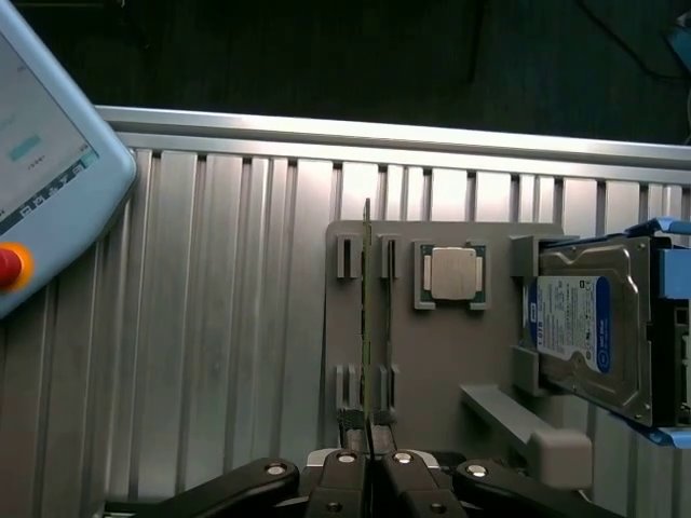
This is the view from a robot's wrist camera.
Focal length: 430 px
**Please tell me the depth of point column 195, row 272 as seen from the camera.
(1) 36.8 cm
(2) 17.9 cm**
(1) 36.8 cm

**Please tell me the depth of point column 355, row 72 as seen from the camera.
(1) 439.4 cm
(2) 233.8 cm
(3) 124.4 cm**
(3) 124.4 cm

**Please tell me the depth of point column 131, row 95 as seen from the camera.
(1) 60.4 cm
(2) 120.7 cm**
(2) 120.7 cm

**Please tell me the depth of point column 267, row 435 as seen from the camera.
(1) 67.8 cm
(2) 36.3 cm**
(2) 36.3 cm

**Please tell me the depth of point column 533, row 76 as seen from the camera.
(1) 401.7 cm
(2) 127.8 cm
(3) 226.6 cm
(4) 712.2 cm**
(2) 127.8 cm

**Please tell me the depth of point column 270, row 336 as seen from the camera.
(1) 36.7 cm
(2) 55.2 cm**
(1) 36.7 cm

